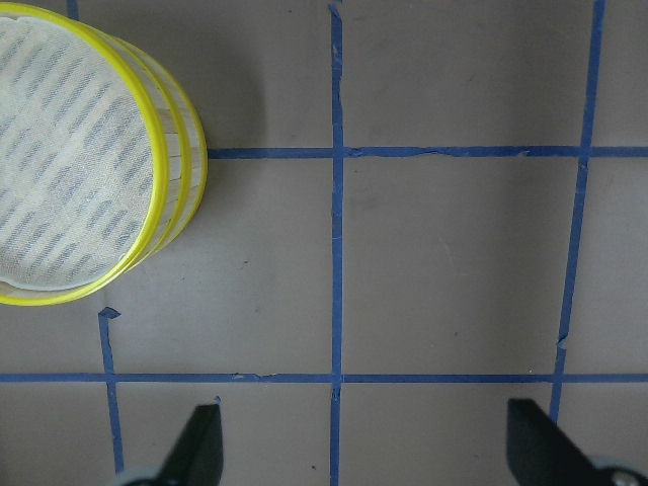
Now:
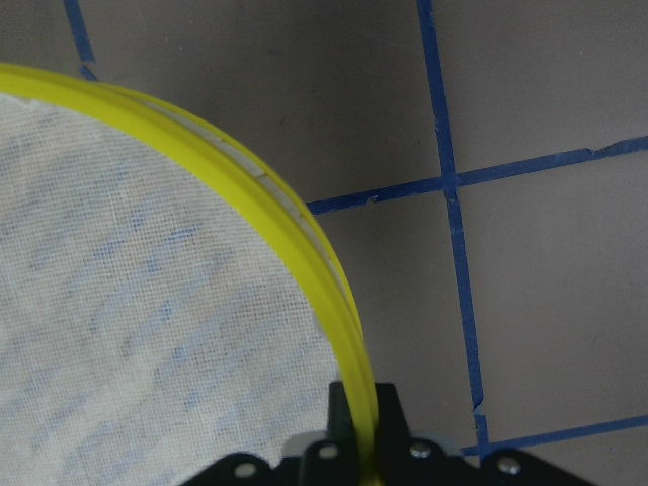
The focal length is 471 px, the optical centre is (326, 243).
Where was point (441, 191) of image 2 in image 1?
[577, 158]
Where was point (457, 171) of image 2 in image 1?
[592, 144]
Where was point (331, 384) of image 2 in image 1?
moved
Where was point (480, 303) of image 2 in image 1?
[584, 254]
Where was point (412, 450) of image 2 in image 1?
on the gripper
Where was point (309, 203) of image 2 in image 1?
[474, 146]
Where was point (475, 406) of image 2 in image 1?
[559, 340]
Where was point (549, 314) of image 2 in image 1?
[634, 273]
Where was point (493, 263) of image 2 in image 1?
[601, 223]
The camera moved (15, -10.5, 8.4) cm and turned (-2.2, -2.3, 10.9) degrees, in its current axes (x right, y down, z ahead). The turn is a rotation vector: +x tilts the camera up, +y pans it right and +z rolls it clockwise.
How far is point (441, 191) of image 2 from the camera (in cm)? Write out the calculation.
Same point in image 1: (577, 158)
Lens distortion: small
Corrected for the turn = (577, 158) rotated by (2.2, 2.3, -10.9) degrees = (581, 88)
Disparity in x = 581 − 441 = 140 px
Pixels from centre = 581 − 326 = 255 px
Depth = (focal length × move right − pixels from centre × move ahead) / disparity = (471 × 15 − 255 × 8.4) / 140 = (7065 − 2142) / 140 = 4923 / 140 = 35.2 cm
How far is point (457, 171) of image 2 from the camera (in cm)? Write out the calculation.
Same point in image 1: (592, 144)
Lens distortion: small
Corrected for the turn = (592, 144) rotated by (2.2, 2.3, -10.9) degrees = (594, 70)
Disparity in x = 594 − 457 = 137 px
Pixels from centre = 594 − 326 = 268 px
Depth = (focal length × move right − pixels from centre × move ahead) / disparity = (471 × 15 − 268 × 8.4) / 137 = (7065 − 2251.2) / 137 = 4813.8 / 137 = 35.1 cm
